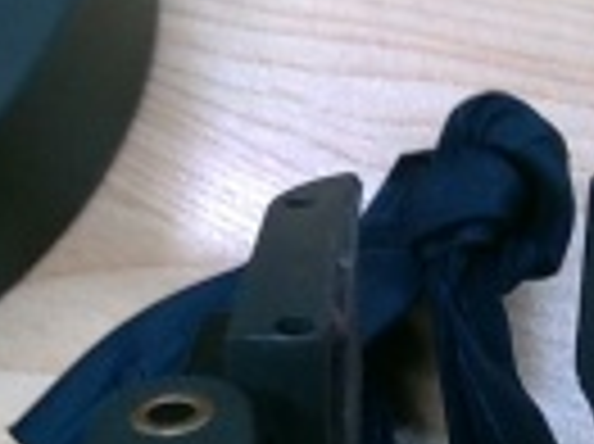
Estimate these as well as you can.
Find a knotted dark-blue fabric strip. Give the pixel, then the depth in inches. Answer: (478, 197), 4.0 inches
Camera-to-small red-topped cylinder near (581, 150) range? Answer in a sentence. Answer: I don't see any small red-topped cylinder in this image.
